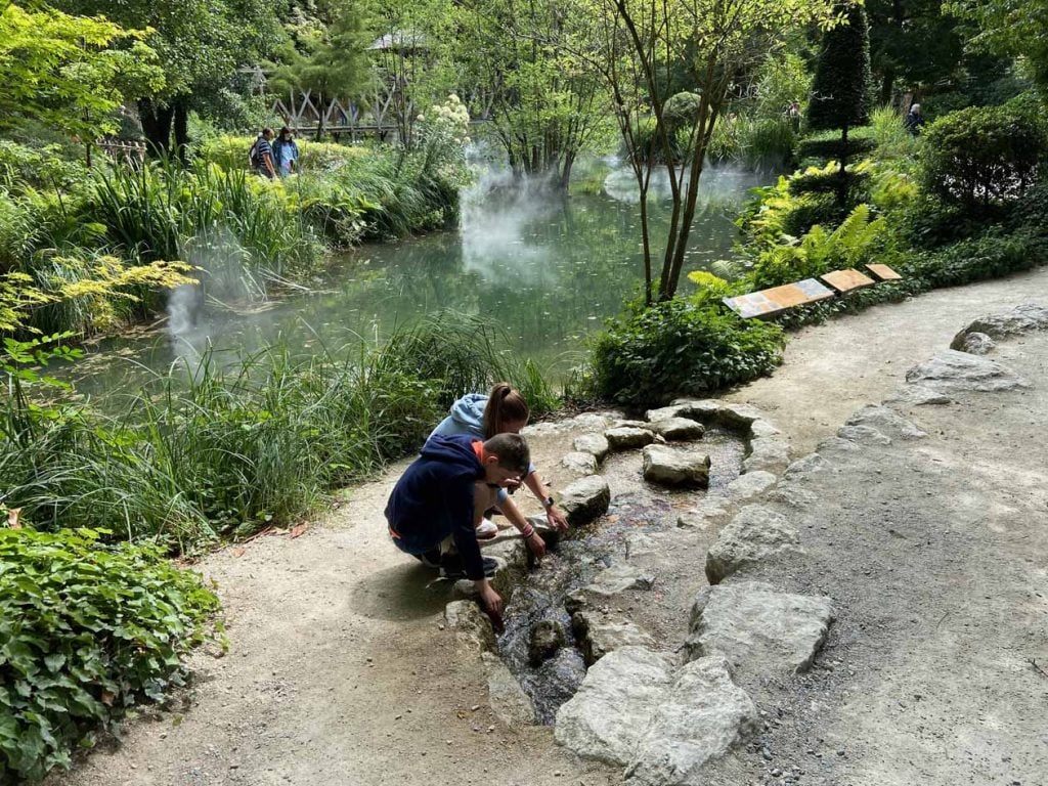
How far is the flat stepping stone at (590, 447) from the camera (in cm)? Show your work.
Opposite edges: (575, 438), (607, 455)
Physical span ~ 23.0 cm
Span in pixels = sqrt((607 - 575)**2 + (455 - 438)**2) = 36 px
Focal length ~ 740 px
Depth = focal length * physical span / span in pixels = 740 * 23.0 / 36 = 472.8 cm
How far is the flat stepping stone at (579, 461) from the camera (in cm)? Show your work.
Opposite edges: (562, 458), (597, 468)
Physical span ~ 21.8 cm
Span in pixels = sqrt((597 - 562)**2 + (468 - 458)**2) = 36 px
Depth = focal length * physical span / span in pixels = 740 * 21.8 / 36 = 448.1 cm
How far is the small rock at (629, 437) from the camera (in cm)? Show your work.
Opposite edges: (606, 438), (654, 434)
Physical span ~ 31.6 cm
Span in pixels = sqrt((654 - 606)**2 + (438 - 434)**2) = 48 px
Depth = focal length * physical span / span in pixels = 740 * 31.6 / 48 = 487.2 cm
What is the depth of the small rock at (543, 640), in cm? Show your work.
Opposite edges: (538, 621), (538, 667)
Physical span ~ 18.1 cm
Span in pixels = 667 - 621 = 46 px
Depth = focal length * physical span / span in pixels = 740 * 18.1 / 46 = 291.2 cm
